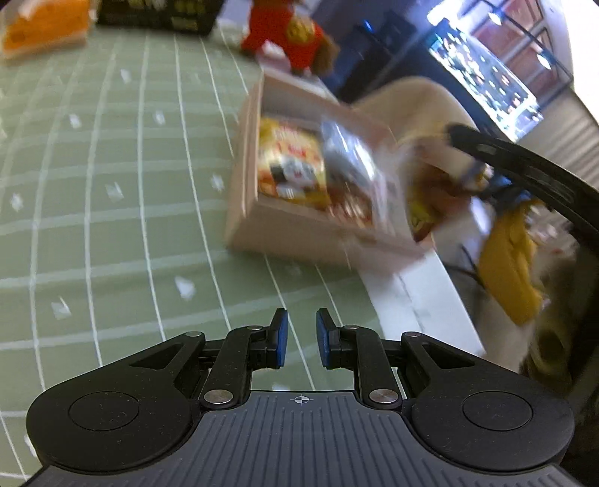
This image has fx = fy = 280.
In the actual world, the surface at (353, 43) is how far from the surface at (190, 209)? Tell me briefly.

Estimated: 229.7 centimetres.

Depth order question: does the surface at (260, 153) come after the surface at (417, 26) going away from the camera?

No

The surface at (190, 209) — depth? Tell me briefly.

Around 22.8 centimetres.

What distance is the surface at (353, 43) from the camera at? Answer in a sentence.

Its depth is about 178.1 centimetres.

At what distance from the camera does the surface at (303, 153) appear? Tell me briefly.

Somewhere near 25.9 centimetres.

